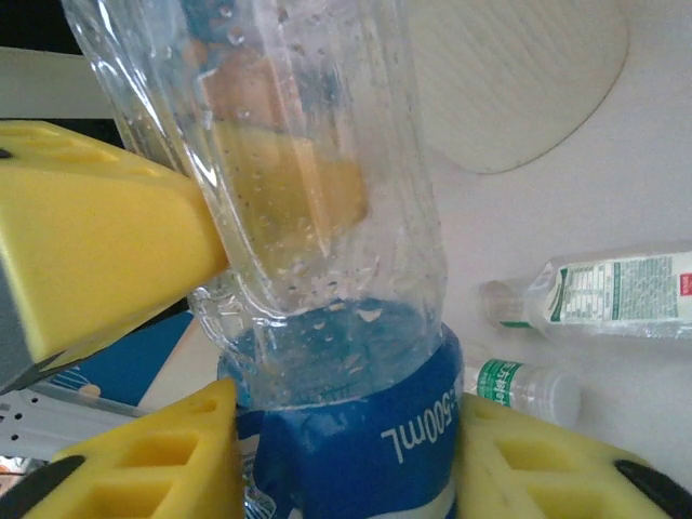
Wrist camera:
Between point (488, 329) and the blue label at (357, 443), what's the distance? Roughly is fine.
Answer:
36cm.
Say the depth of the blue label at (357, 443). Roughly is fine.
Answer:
7cm.
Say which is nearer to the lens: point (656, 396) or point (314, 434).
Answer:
Point (314, 434).
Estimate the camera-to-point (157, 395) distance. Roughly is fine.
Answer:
78cm.
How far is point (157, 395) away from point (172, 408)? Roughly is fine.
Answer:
80cm.
